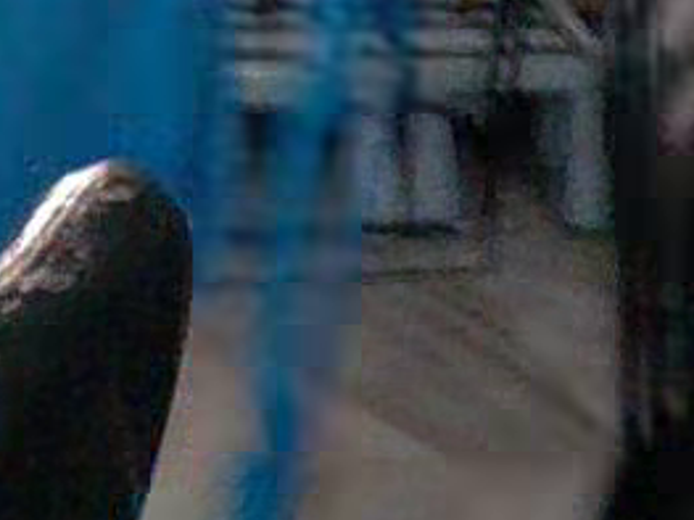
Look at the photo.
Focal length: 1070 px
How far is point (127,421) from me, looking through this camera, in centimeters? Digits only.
8.7

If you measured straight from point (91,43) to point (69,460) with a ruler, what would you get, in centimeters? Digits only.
36.4

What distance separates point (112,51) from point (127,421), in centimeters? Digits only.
35.9

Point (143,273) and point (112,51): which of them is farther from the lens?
point (112,51)

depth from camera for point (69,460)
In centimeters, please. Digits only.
7.6

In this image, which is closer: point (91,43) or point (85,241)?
point (85,241)

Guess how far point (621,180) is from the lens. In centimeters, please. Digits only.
91.6

